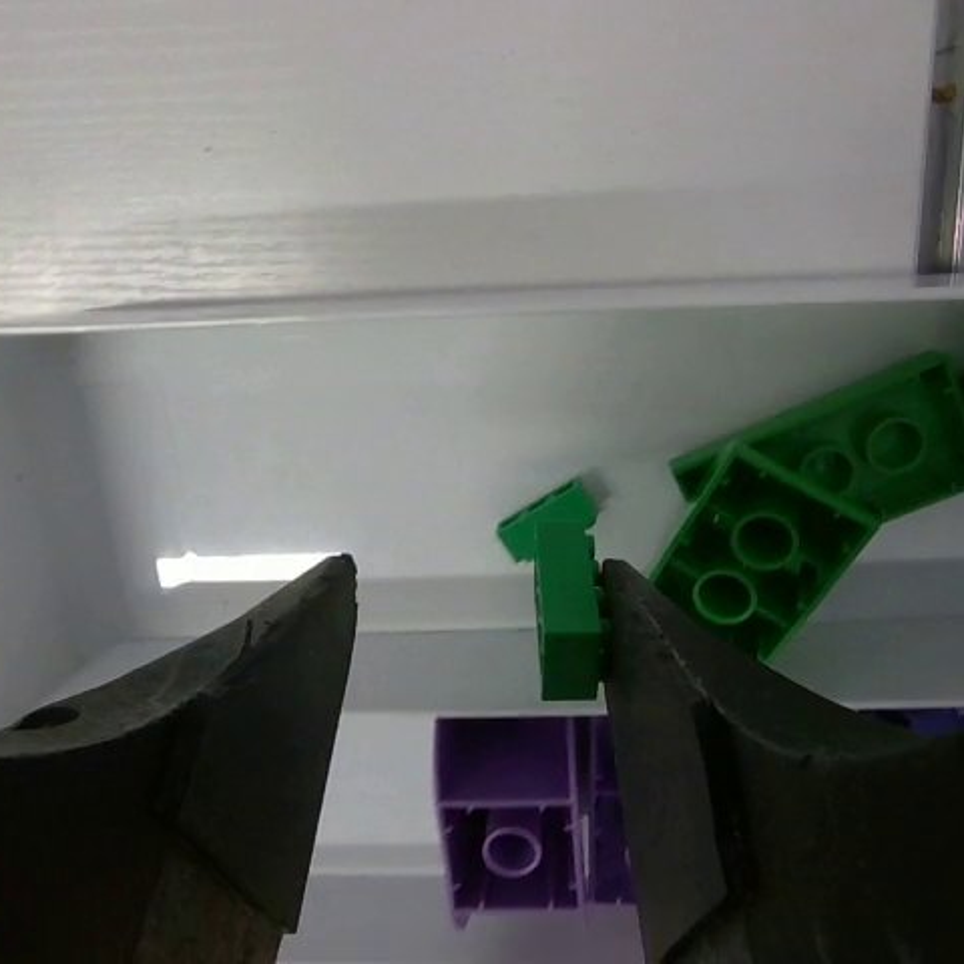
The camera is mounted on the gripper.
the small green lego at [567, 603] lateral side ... Right
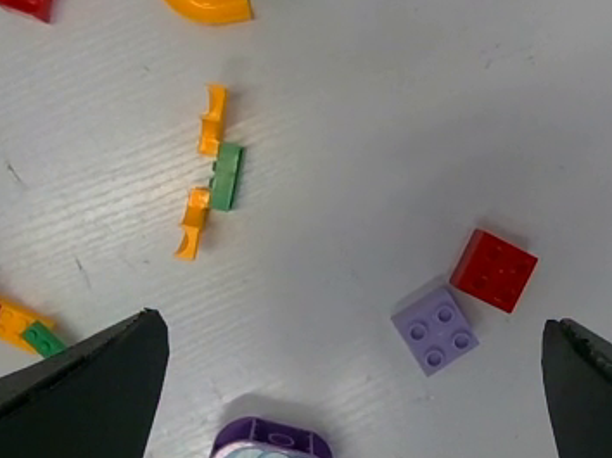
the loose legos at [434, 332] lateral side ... Right
